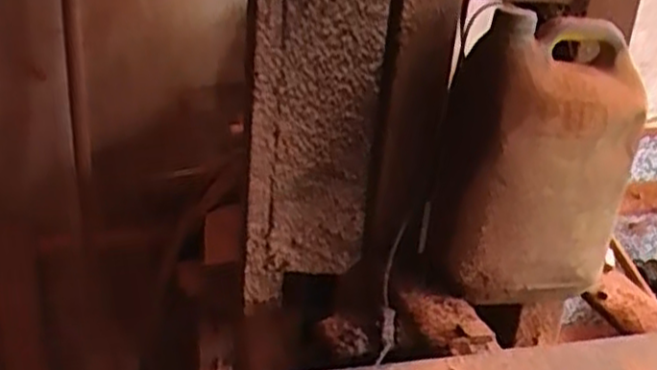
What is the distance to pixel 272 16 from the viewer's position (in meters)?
0.714

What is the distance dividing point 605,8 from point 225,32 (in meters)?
0.749

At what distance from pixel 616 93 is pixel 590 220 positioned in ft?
0.425

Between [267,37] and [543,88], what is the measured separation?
0.860ft

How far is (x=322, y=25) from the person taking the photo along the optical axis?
2.478 ft

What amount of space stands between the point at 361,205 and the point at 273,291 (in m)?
0.135

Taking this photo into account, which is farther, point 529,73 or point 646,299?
point 646,299

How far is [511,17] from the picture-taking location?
0.735 metres

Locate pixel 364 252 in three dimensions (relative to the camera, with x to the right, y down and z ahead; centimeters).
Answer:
(3.9, 7.3, 82.6)

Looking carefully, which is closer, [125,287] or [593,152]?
[593,152]

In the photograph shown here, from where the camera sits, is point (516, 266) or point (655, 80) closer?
point (516, 266)

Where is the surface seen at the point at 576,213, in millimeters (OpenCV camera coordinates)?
(247, 29, 750)

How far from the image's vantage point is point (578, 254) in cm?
77.3

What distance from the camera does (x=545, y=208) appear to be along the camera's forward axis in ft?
2.408

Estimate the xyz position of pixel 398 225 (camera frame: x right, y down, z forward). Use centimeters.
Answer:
(7.7, 4.4, 83.2)

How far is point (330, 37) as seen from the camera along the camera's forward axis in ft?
2.472

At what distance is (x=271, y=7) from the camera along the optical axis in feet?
2.372

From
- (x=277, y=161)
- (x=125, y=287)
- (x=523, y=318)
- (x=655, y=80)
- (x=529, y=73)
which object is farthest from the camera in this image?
(x=655, y=80)

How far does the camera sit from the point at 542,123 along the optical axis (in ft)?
2.296

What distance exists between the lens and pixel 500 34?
0.759 meters

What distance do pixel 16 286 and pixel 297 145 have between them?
709 millimetres

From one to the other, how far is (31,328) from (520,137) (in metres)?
0.957

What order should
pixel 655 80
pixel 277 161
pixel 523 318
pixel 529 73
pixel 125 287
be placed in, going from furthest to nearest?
pixel 655 80 > pixel 125 287 > pixel 523 318 > pixel 277 161 > pixel 529 73
